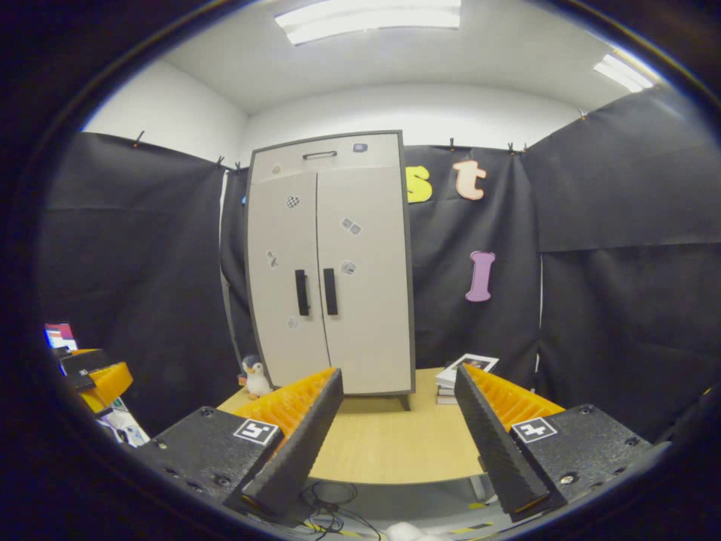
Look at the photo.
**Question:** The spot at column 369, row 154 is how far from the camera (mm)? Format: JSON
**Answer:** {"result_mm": 679}

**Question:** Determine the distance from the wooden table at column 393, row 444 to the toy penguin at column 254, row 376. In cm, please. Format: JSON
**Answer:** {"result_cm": 60.2}

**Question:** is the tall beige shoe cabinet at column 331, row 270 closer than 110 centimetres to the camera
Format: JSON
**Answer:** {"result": true}

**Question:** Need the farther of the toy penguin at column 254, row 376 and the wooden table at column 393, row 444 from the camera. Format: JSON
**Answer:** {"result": "toy penguin"}

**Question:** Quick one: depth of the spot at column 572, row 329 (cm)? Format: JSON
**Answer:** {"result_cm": 79.0}

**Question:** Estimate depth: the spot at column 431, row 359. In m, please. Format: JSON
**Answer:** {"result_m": 1.217}

